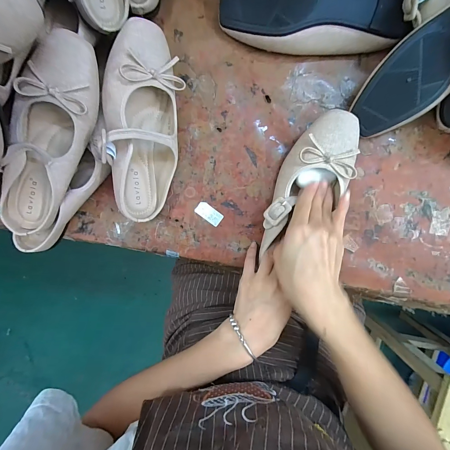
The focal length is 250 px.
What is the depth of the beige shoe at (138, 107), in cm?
32.7
